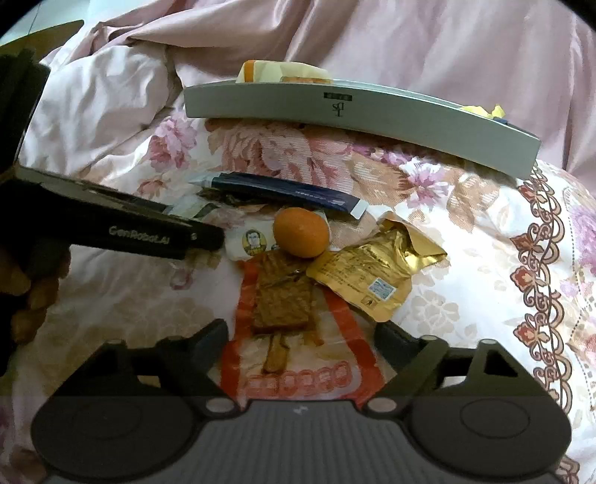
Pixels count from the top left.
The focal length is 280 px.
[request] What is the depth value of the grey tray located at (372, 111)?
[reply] Around 18.2 cm
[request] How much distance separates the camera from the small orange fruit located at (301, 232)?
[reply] Around 16.9 cm
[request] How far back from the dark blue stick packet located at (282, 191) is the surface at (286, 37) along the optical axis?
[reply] Around 14.1 cm
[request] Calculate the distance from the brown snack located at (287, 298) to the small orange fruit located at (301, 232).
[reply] Around 4.1 cm
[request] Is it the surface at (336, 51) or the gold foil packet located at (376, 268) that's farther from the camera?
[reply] The surface at (336, 51)
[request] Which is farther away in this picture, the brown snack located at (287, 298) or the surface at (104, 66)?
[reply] The surface at (104, 66)
